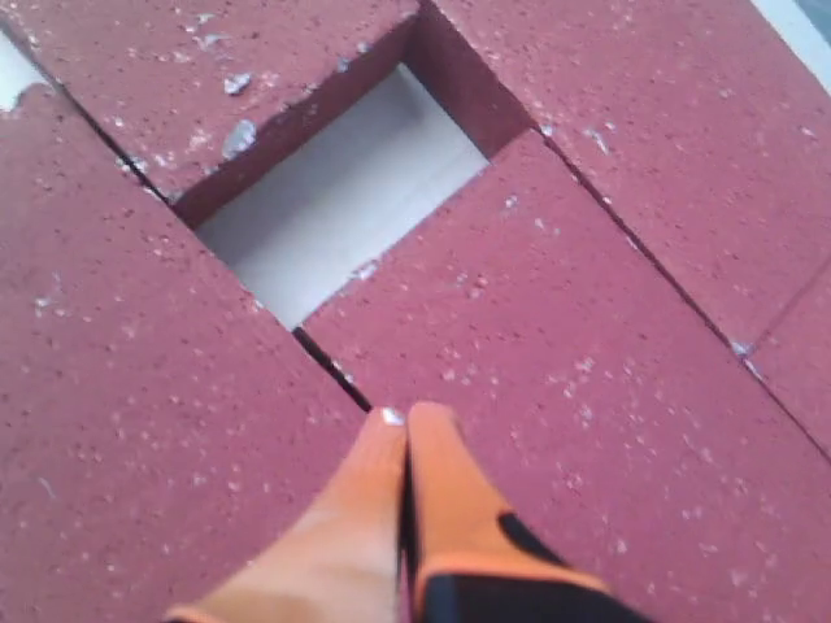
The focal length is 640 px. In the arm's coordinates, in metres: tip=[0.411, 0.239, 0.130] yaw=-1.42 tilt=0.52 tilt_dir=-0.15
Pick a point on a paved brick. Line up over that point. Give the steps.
Paved brick: at (616, 421)
Going straight down, the gripper lands at: (356, 417)
Error right in the picture ~ 0.095 m
Error up in the picture ~ 0.000 m
Picture right, in the arm's axes = (cos(yaw), sin(yaw)) = (cos(-1.42), sin(-1.42)) = (0.150, -0.989)
Picture up, in the arm's axes = (-sin(yaw), cos(yaw)) = (0.989, 0.150)
Move = error right * picture right + error up * picture up = 0.095 * (0.150, -0.989) + 0.000 * (0.989, 0.150) = (0.014, -0.094) m
Goal = tip + move = (0.411, 0.239) + (0.014, -0.094) = (0.425, 0.145) m
Distance to move = sqrt(0.014**2 + (-0.094)**2) = 0.095 m
Already lined up (within 0.02 m)? 0.095 >= 0.02, so no
